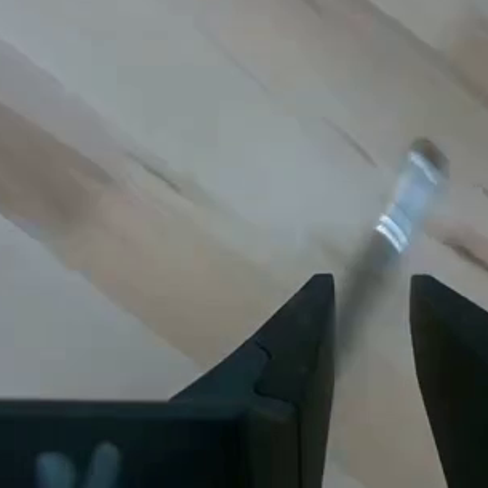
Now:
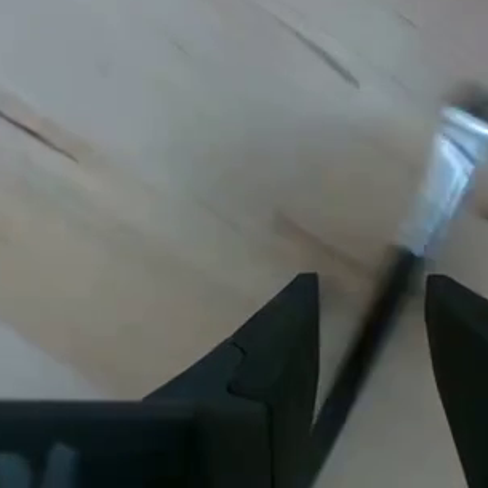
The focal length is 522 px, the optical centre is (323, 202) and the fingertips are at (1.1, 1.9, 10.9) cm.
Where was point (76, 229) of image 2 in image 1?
[184, 242]
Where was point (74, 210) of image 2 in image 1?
[184, 229]
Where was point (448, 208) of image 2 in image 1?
[416, 221]
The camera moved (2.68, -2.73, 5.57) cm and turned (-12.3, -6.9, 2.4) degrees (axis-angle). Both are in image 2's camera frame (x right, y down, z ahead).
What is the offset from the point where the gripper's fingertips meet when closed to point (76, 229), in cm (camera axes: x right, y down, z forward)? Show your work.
In image 1: (184, 242)
Lens distortion: small
Corrected for the turn = (184, 242) rotated by (12.3, 6.9, -2.4) degrees = (249, 134)
Shift in x = 249 − 76 = 173 px
Pixels from centre = 249 − 323 = -74 px
Depth = (focal length × move right − pixels from centre × move ahead) ÷ shift = (522 × 2.68 − (-74) × 5.57) ÷ 173 = (1398.96 − (-412.18)) ÷ 173 = 1811.14 ÷ 173 = 10.5 cm
Right of the camera = (x − centre x) × depth ÷ focal length = (76 − 323) × 10.5 ÷ 522 = -5.0 cm
Down from the camera = (y − centre y) × depth ÷ focal length = (229 − 202) × 10.5 ÷ 522 = 0.5 cm
From the fingertips = (right, down, depth) − fingertips = (-5.0, 0.5, 10.5) − (1.1, 1.9, 10.9) = (-6.1, -1.4, -0.4) cm
Would the fingertips close on that exact spot? no
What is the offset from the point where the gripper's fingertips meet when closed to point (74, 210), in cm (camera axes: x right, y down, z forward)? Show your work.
In image 1: (184, 229)
Lens distortion: small
Corrected for the turn = (184, 229) rotated by (12.3, 6.9, -2.4) degrees = (247, 121)
Shift in x = 247 − 74 = 173 px
Pixels from centre = 247 − 323 = -76 px
Depth = (focal length × move right − pixels from centre × move ahead) ÷ shift = (522 × 2.68 − (-76) × 5.57) ÷ 173 = (1398.96 − (-423.32)) ÷ 173 = 1822.28 ÷ 173 = 10.5 cm
Right of the camera = (x − centre x) × depth ÷ focal length = (74 − 323) × 10.5 ÷ 522 = -5.0 cm
Down from the camera = (y − centre y) × depth ÷ focal length = (210 − 202) × 10.5 ÷ 522 = 0.2 cm
From the fingertips = (right, down, depth) − fingertips = (-5.0, 0.2, 10.5) − (1.1, 1.9, 10.9) = (-6.1, -1.7, -0.4) cm
Would the fingertips close on that exact spot? no
